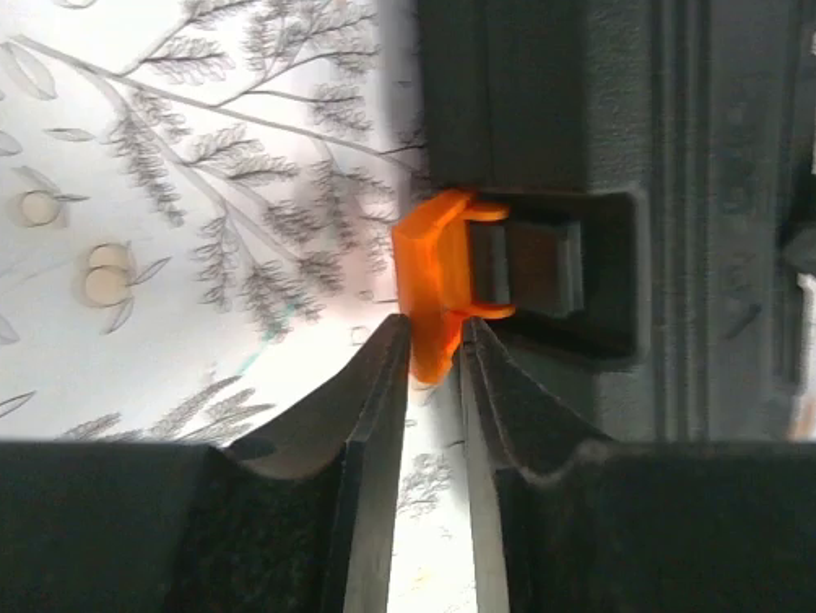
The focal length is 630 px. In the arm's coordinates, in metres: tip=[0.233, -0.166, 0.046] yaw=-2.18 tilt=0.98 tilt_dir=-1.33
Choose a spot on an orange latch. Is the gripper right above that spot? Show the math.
Orange latch: pixel (431, 238)
Spot straight below the gripper: (432, 326)
Offset right in the picture ≈ -0.002 m
Offset up in the picture ≈ 0.022 m
Picture right, in the arm's axes = (cos(yaw), sin(yaw)) = (cos(-2.18), sin(-2.18)) = (-0.572, -0.820)
Picture up, in the arm's axes = (-sin(yaw), cos(yaw)) = (0.820, -0.572)
Move = offset right · picture right + offset up · picture up = -0.002 · (-0.572, -0.820) + 0.022 · (0.820, -0.572) = (0.019, -0.011) m
New position = tip + move = (0.233, -0.166) + (0.019, -0.011) = (0.252, -0.177) m
Length of the move = √(0.019² + (-0.011)²) = 0.022 m
Lined up (within 0.02 m)? 0.022 ≥ 0.02, so no
